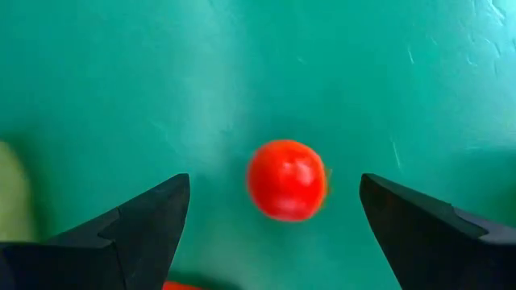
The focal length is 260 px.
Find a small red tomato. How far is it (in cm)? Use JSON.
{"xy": [287, 179], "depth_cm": 10.0}
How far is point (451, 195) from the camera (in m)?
0.129
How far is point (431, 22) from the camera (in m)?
0.137
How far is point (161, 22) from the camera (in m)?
0.136
